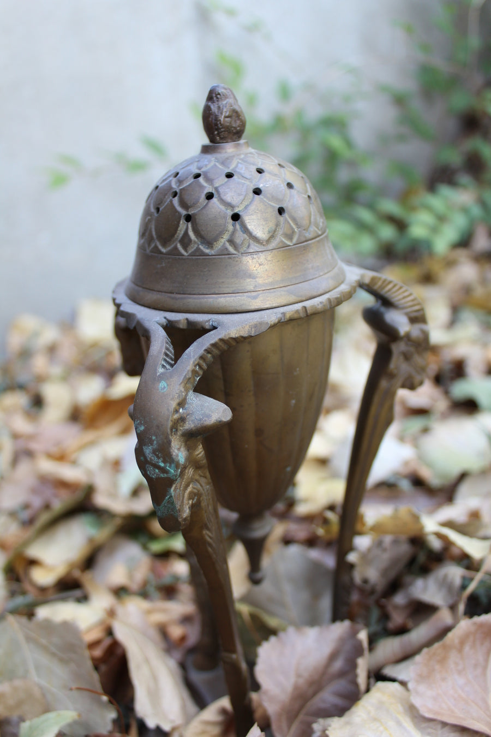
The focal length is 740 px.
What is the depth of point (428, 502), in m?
0.44
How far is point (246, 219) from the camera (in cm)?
25.6
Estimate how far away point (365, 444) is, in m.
0.32
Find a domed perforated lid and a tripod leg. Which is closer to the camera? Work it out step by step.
Domed perforated lid: pixel (232, 229), depth ~ 25.5 cm
Tripod leg: pixel (379, 399), depth ~ 31.6 cm
Compare the depths: 25.5 < 31.6
Answer: domed perforated lid
